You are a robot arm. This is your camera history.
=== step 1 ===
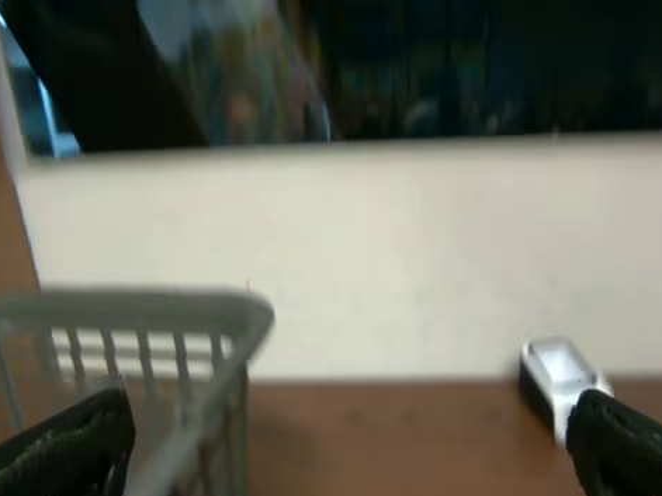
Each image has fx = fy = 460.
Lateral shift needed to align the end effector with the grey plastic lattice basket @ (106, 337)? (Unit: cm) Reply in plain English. It's 21.8 cm to the left.
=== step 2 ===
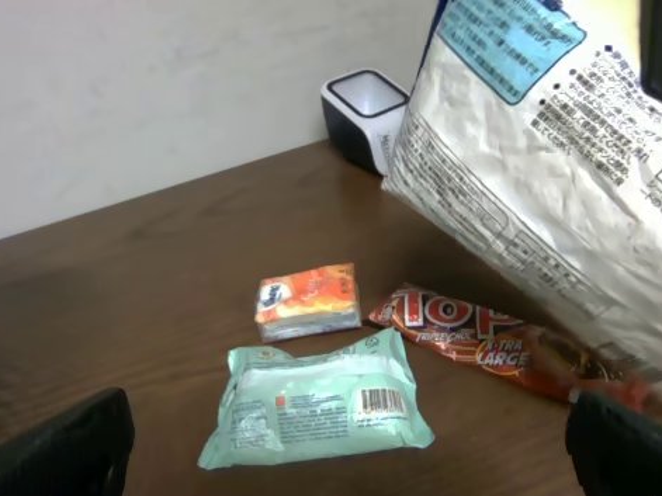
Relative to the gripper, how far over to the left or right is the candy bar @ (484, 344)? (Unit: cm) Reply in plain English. 8.9 cm to the right to line up with the candy bar @ (484, 344).
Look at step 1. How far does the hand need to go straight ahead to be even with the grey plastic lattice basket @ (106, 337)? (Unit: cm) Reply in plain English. About 26.2 cm along the axis.
